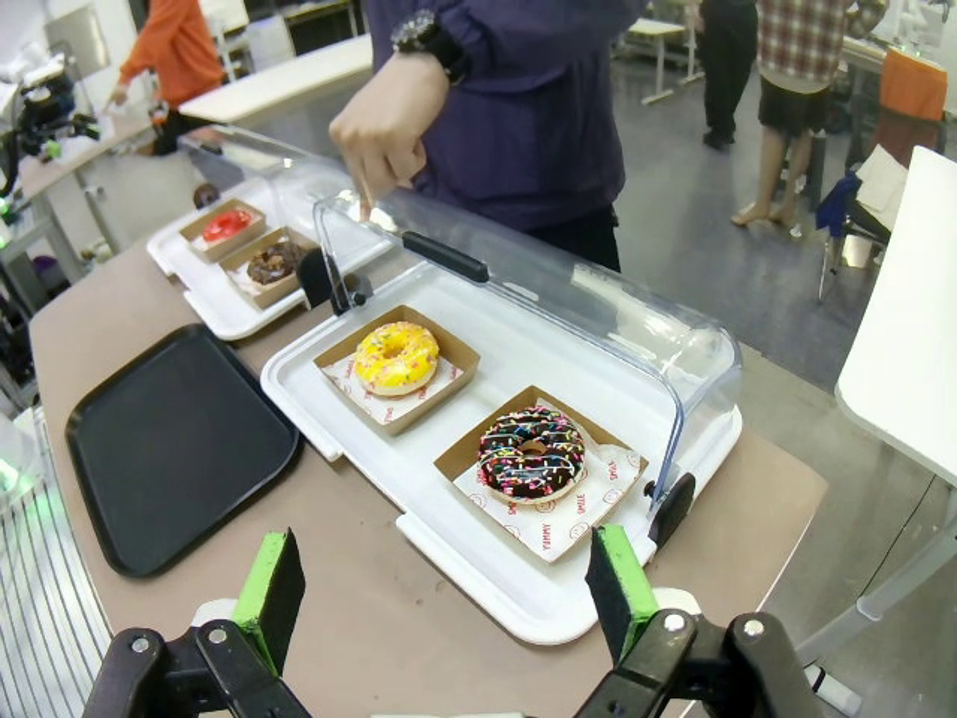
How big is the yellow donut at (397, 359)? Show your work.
Real size ≈ 8.9 cm
Opposite edges: (359, 377), (434, 340)
Size in the image = sqrt((434 - 359)^2 + (377 - 340)^2) = 84 px
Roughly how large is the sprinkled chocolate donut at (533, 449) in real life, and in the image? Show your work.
Real size ≈ 8.9 cm
Opposite edges: (480, 454), (583, 454)
Size in the image = 583 - 480 = 103 px
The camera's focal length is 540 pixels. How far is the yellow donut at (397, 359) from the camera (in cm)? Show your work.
Depth = focal length * real size / size in the image = 540 * 8.9 / 84 = 57.2 cm
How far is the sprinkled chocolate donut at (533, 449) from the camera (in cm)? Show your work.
Depth = focal length * real size / size in the image = 540 * 8.9 / 103 = 46.7 cm
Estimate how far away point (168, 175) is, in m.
2.158
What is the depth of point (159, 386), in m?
0.628
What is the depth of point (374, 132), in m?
0.388
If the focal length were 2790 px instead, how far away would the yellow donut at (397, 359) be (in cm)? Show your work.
Depth = focal length * real size / size in the image = 2790 * 8.9 / 84 = 295.6 cm
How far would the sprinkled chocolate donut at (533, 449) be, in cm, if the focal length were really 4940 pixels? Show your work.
Depth = focal length * real size / size in the image = 4940 * 8.9 / 103 = 426.9 cm
